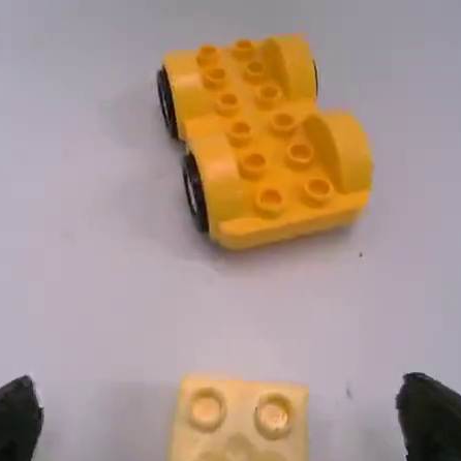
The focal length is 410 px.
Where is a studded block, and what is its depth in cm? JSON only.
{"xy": [236, 446], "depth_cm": 9.1}
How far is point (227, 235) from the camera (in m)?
0.127
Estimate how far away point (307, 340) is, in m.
0.127
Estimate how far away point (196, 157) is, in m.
0.130
